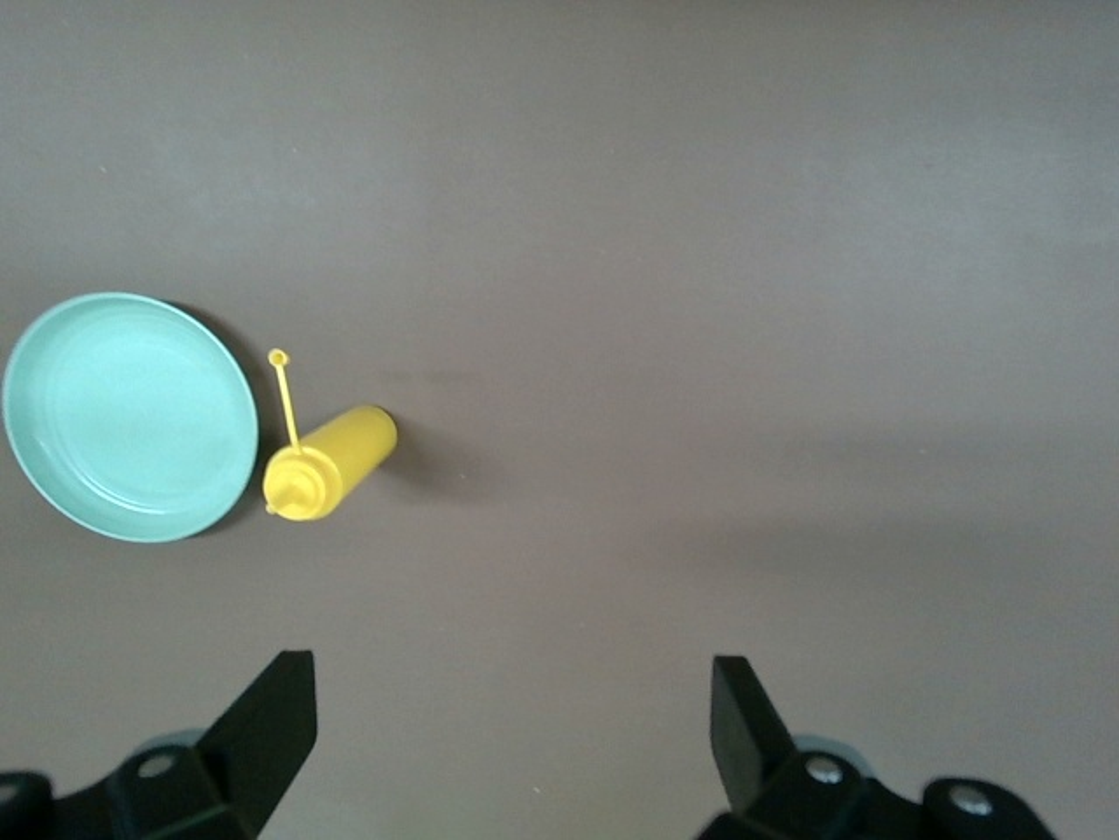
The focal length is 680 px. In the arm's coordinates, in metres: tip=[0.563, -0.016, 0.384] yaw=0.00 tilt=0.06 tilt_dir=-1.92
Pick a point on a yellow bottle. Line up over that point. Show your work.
Yellow bottle: at (312, 473)
Going straight down, the gripper lands at: (556, 414)
Error right in the image: about -0.143 m
Error up in the image: about -0.012 m
Image right, in the arm's axes = (cos(yaw), sin(yaw)) = (cos(0.00), sin(0.00)) = (1.000, 0.000)
Image up, in the arm's axes = (-sin(yaw), cos(yaw)) = (0.000, 1.000)
Move = error right * image right + error up * image up = -0.143 * (1.000, 0.000) + (-0.012) * (0.000, 1.000) = (-0.143, -0.012) m
New position = tip + move = (0.563, -0.016) + (-0.143, -0.012) = (0.420, -0.028) m
Distance to move = sqrt((-0.143)^2 + (-0.012)^2) = 0.144 m
Lined up before the move (within 0.02 m)? 0.144 >= 0.02, so no
